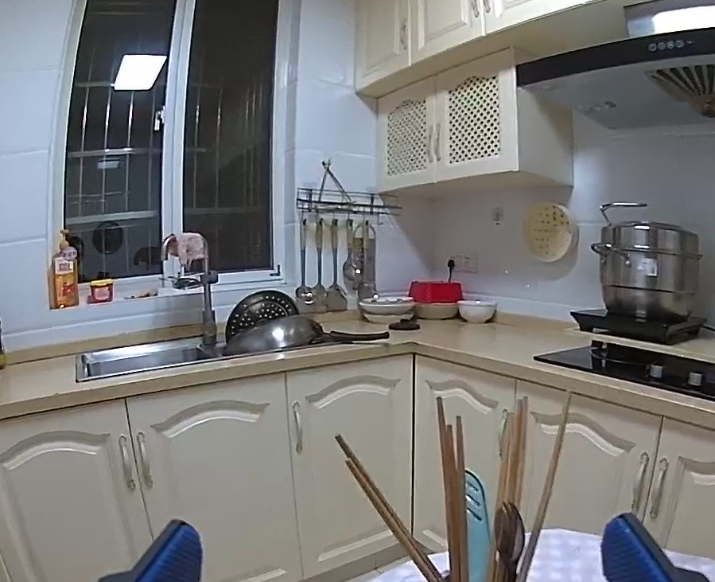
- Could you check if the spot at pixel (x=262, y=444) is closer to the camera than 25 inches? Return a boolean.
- false
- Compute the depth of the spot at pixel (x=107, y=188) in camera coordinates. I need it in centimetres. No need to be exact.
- Around 161 centimetres.
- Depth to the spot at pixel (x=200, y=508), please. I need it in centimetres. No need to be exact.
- Roughly 115 centimetres.
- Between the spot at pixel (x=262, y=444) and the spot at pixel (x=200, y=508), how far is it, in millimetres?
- Around 244 millimetres.
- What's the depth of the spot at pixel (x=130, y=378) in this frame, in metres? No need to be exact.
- Around 1.08 metres.
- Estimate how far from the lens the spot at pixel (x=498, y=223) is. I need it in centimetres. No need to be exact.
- It's about 194 centimetres away.
